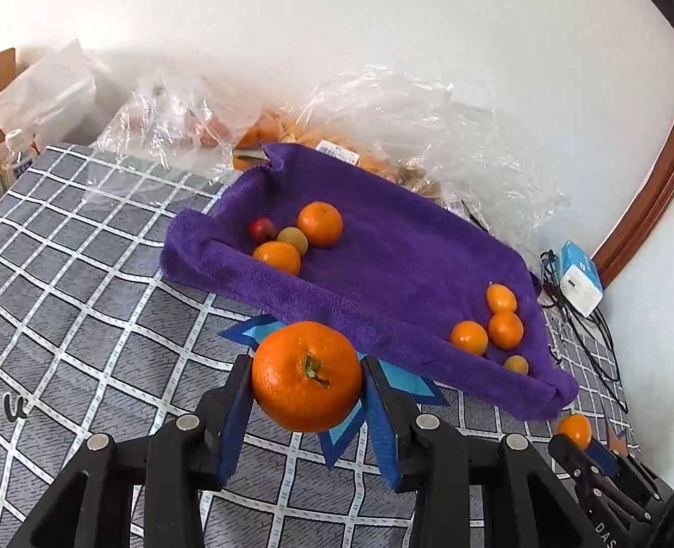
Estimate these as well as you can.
**Which of the two, the surface at (73, 307) or the surface at (332, 69), is further from the camera?**
The surface at (332, 69)

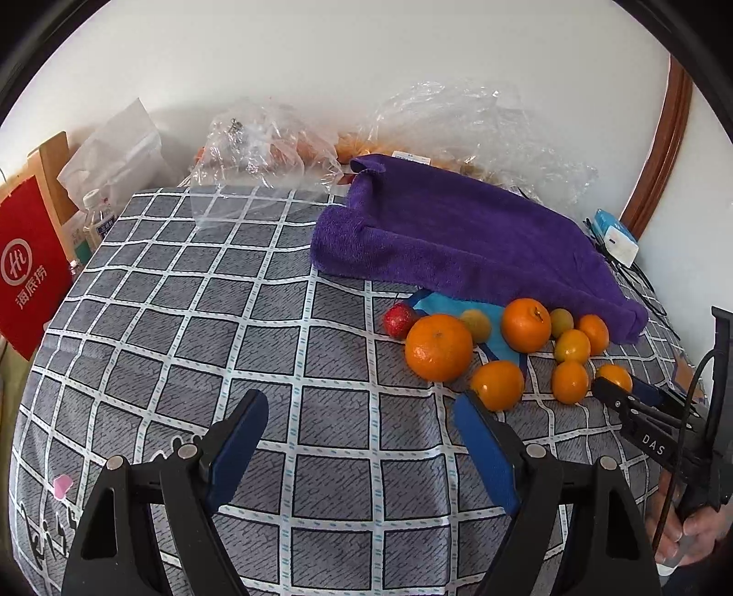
**Which of the two, the surface at (353, 406) or the surface at (362, 90), is further from the camera?**
The surface at (362, 90)

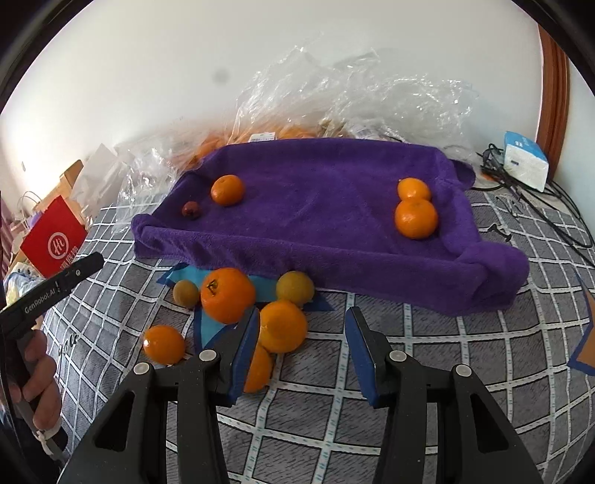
**Which of the two, the surface at (184, 234) or the surface at (427, 266), is further from the camera?**
The surface at (184, 234)

